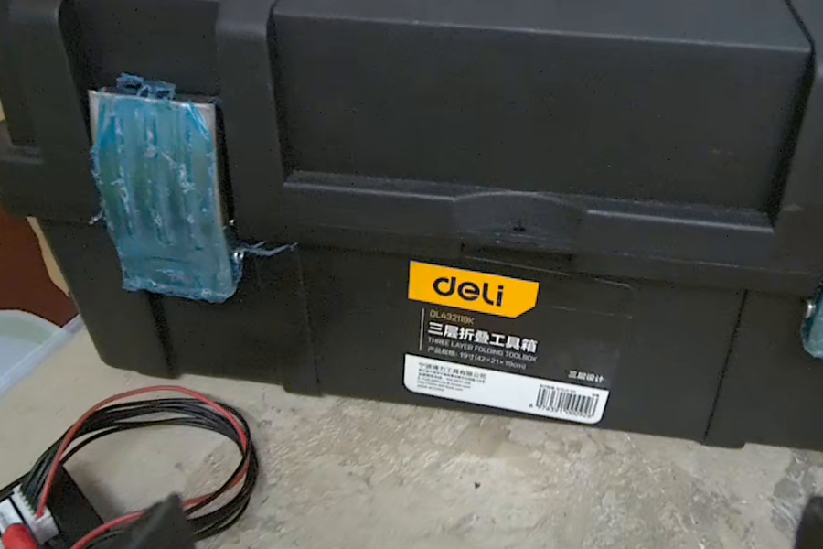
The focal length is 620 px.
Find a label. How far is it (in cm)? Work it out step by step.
Pixel: (433, 376)
Edges: (404, 372), (604, 408)
Size in pixels = √((604 - 404)² + (408 - 372)²) = 203 px
Physical size ≈ 8.5 cm
Distance = focal length × physical size / size in pixels = 620 × 8.5 / 203 = 26.0 cm
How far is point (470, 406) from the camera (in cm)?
26.9
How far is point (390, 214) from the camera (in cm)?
21.1
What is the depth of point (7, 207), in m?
0.227
